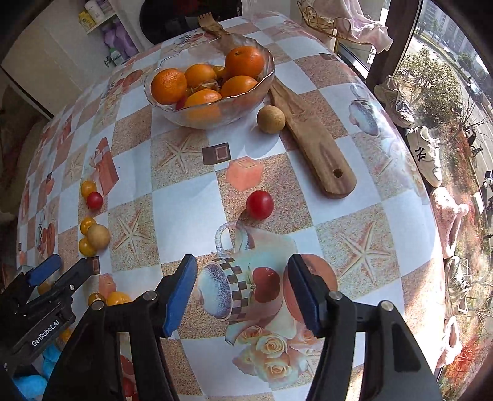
[request] How wide must the gripper open to fit around the lone red tomato at column 259, row 204? [meters]
[reply] 0.019 m
[request] I want to know how far the longan at column 270, row 119 is from the wooden board at column 317, row 144. [meters]
[reply] 0.044 m
[request] How far is the wooden board at column 317, row 144 from me, looking through this camera? [meters]
[reply] 0.141 m
[request] distance camera the lone red tomato at column 259, row 204
[meters]
[reply] 0.128 m
